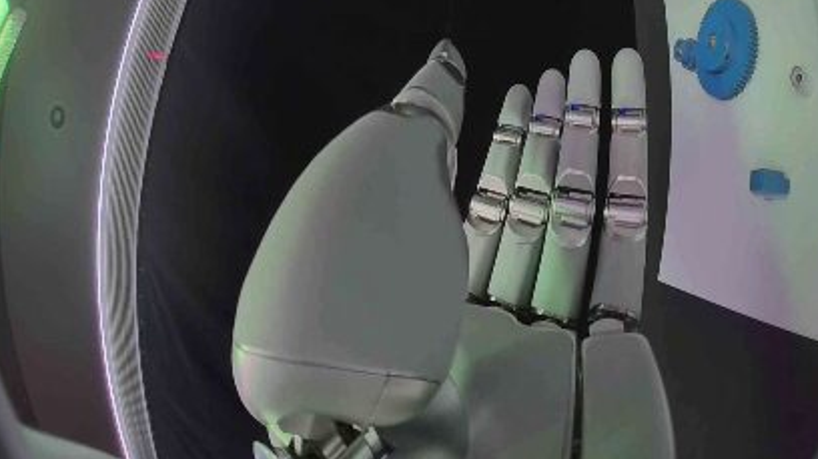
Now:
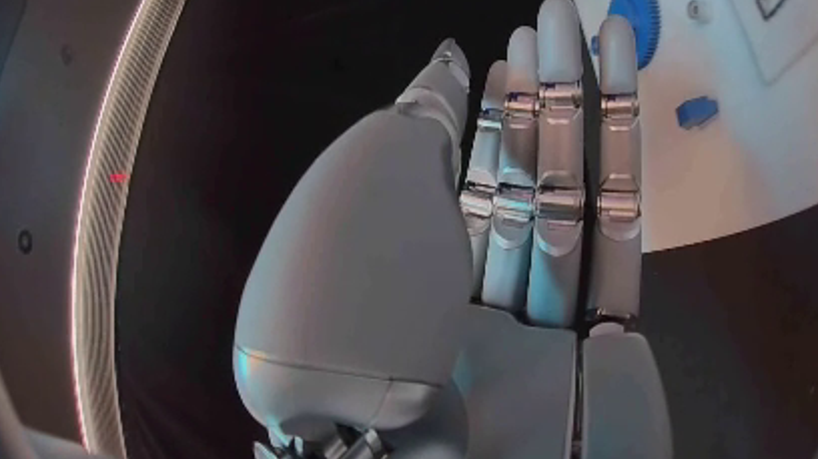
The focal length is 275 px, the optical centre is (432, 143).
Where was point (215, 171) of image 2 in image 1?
[254, 61]
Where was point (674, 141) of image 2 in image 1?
[740, 200]
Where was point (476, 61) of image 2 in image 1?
[537, 6]
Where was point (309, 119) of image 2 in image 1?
[355, 24]
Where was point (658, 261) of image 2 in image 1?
[684, 302]
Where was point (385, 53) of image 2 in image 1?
out of view
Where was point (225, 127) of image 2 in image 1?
[268, 18]
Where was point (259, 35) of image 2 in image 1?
out of view
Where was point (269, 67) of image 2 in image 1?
out of view
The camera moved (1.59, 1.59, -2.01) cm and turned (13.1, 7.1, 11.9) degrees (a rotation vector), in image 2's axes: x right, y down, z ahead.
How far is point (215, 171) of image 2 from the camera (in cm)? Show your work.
In image 1: (254, 61)
Lens distortion: too large to triangulate
Depth ≈ 72.0 cm
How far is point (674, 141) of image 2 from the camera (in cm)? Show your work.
In image 1: (740, 200)
Lens distortion: too large to triangulate
Depth ≈ 14.9 cm
